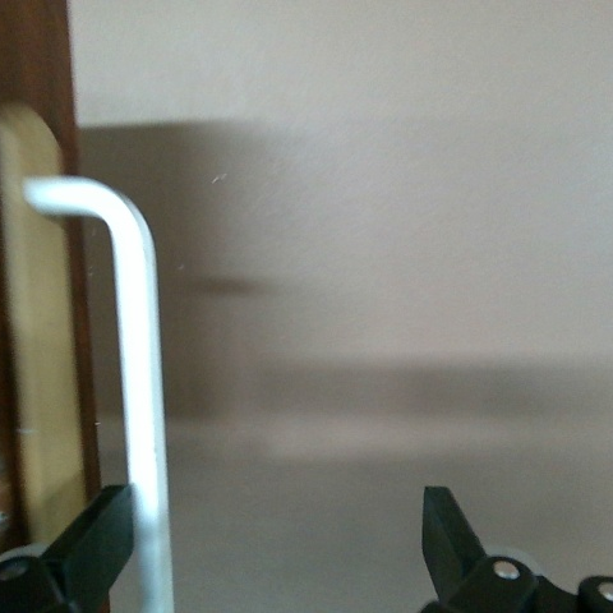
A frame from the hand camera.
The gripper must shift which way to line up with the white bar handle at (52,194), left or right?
left
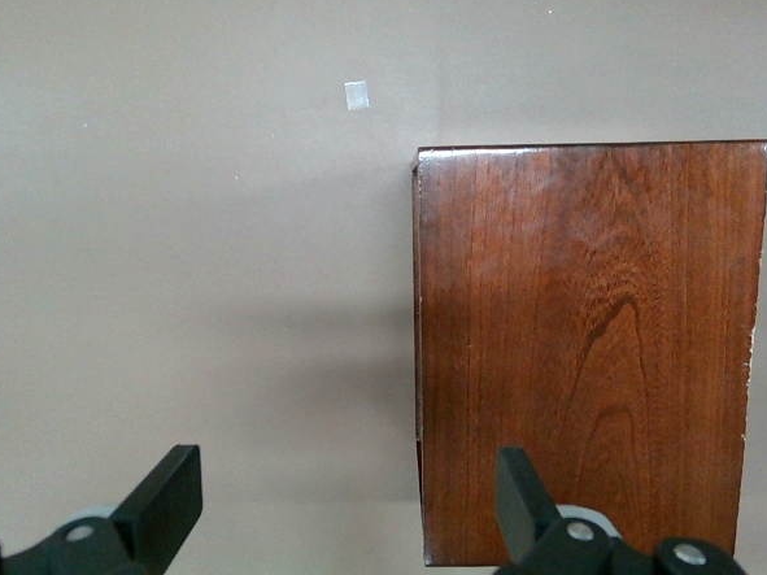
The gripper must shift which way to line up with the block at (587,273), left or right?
right
